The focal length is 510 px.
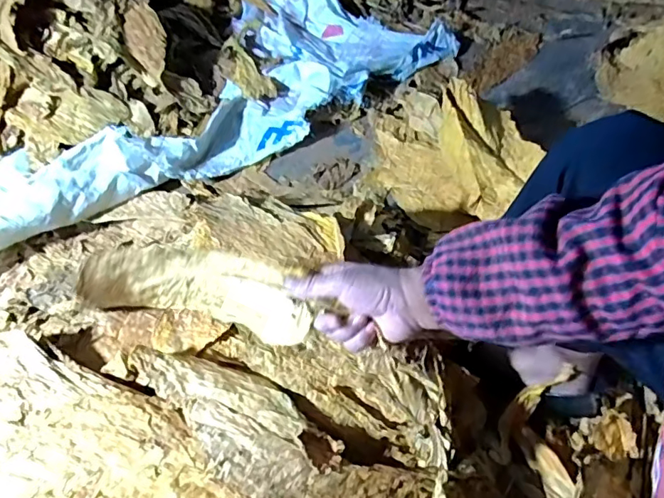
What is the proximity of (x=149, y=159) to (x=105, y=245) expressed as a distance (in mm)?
169

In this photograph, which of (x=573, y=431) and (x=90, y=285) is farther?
(x=573, y=431)

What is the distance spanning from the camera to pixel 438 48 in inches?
43.33

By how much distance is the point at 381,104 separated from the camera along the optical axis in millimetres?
1032

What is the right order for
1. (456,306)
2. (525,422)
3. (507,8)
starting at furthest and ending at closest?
(507,8) → (525,422) → (456,306)

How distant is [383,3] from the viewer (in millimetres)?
1162

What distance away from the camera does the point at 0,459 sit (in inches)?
22.61

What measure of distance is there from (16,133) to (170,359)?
67.1cm

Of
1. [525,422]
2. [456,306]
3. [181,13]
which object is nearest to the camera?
[456,306]

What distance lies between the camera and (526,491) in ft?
2.13

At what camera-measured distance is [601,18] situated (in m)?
1.19

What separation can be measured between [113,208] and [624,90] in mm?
1024

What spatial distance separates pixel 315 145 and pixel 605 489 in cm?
71.0

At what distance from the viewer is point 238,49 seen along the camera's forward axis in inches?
42.50

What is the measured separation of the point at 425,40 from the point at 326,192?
0.45 m

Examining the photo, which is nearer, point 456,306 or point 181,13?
point 456,306

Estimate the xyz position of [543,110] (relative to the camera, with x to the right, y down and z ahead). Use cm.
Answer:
(43.6, -28.5, 105.5)

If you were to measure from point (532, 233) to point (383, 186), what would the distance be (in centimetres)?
58.3

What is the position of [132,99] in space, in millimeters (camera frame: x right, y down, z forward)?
(-391, -291, 1001)

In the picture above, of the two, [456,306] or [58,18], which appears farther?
[58,18]

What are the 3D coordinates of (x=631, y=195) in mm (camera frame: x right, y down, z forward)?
(206, -37, 352)

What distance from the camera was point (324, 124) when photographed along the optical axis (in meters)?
1.01

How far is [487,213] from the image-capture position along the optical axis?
0.82 meters
